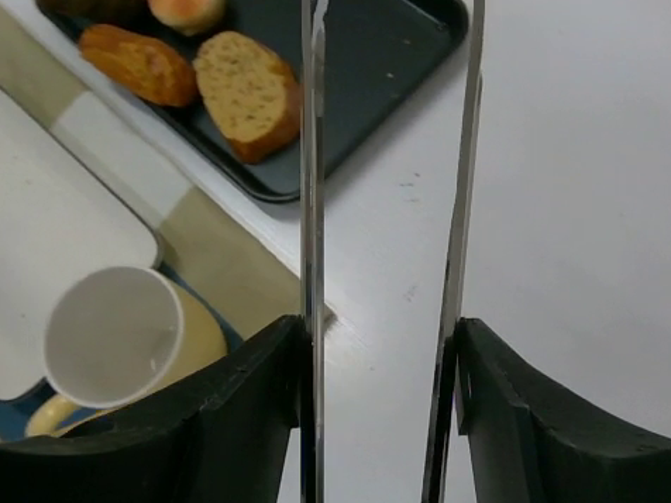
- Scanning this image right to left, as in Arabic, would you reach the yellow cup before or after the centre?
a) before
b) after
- b)
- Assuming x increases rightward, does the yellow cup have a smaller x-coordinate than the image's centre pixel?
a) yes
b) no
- a)
